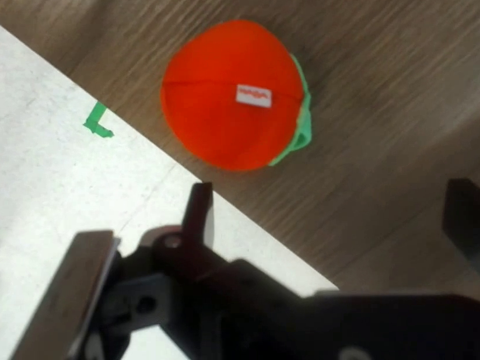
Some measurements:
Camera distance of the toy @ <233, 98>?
135 millimetres

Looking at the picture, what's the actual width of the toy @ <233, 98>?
49 millimetres

